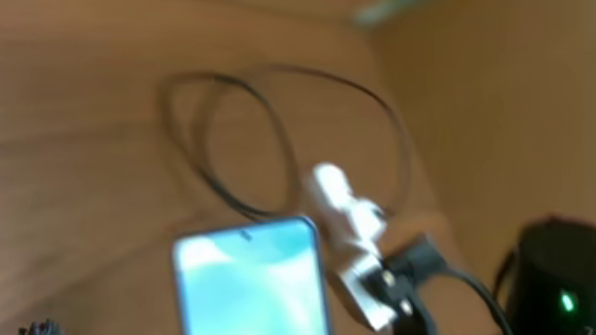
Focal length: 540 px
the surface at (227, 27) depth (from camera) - 27.1 inches
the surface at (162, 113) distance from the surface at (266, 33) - 10.6 inches
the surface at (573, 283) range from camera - 10.1 inches
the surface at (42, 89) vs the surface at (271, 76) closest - the surface at (42, 89)
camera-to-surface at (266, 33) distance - 29.8 inches
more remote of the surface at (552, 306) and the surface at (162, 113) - the surface at (162, 113)
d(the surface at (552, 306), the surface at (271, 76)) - 20.6 inches
